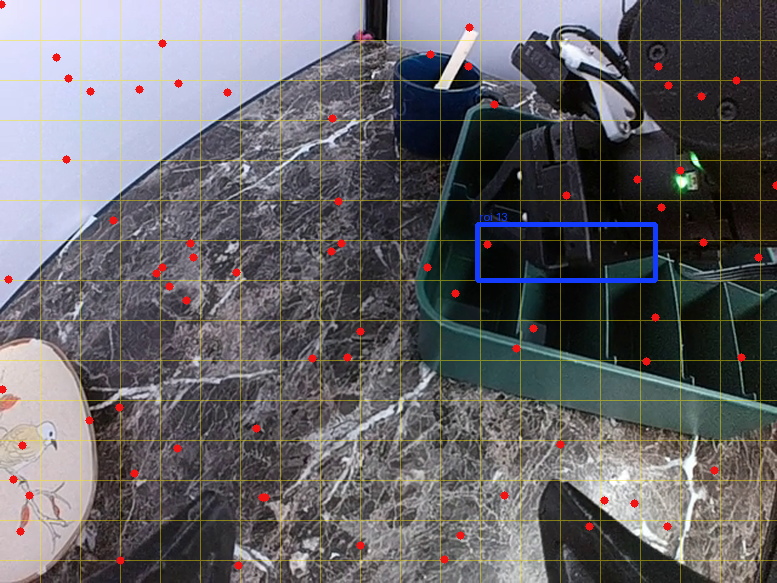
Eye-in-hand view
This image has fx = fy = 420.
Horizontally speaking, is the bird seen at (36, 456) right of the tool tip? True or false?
false

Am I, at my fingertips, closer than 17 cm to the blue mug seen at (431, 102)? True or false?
false

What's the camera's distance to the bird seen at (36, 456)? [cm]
22.5

